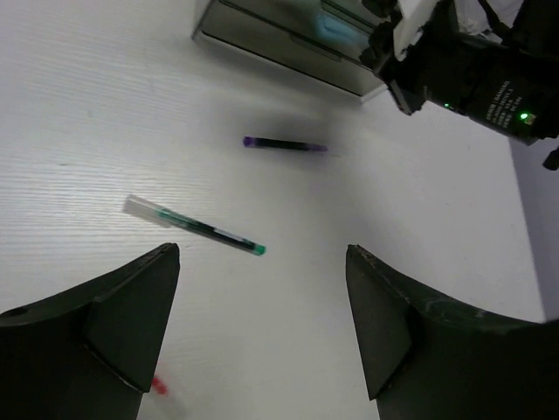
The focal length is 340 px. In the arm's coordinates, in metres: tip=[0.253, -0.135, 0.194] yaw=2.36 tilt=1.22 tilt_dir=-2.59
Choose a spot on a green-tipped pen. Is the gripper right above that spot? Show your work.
Green-tipped pen: pixel (192, 226)
Going straight down, the gripper lands at: (153, 278)
Gap right in the image ≈ 0.029 m
Gap up in the image ≈ 0.049 m
Image right, in the arm's axes = (cos(yaw), sin(yaw)) = (cos(2.36), sin(2.36)) = (-0.710, 0.704)
Image up, in the arm's axes = (-sin(yaw), cos(yaw)) = (-0.704, -0.710)
Move = gap right × image right + gap up × image up = 0.029 × (-0.710, 0.704) + 0.049 × (-0.704, -0.710) = (-0.055, -0.014) m
Goal = tip + move = (0.253, -0.135) + (-0.055, -0.014) = (0.198, -0.149) m
Length of the move = √((-0.055)² + (-0.014)²) = 0.057 m
Lined up (within 0.02 m)? 0.057 ≥ 0.02, so no
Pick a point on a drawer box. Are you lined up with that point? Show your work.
Drawer box: pixel (288, 39)
Going straight down, the gripper lands at: (153, 278)
Gap right in the image ≈ 0.106 m
Gap up in the image ≈ 0.260 m
Image right, in the arm's axes = (cos(yaw), sin(yaw)) = (cos(2.36), sin(2.36)) = (-0.710, 0.704)
Image up, in the arm's axes = (-sin(yaw), cos(yaw)) = (-0.704, -0.710)
Move = gap right × image right + gap up × image up = 0.106 × (-0.710, 0.704) + 0.260 × (-0.704, -0.710) = (-0.258, -0.110) m
Goal = tip + move = (0.253, -0.135) + (-0.258, -0.110) = (-0.005, -0.245) m
Length of the move = √((-0.258)² + (-0.110)²) = 0.280 m
Lined up (within 0.02 m)? 0.280 ≥ 0.02, so no
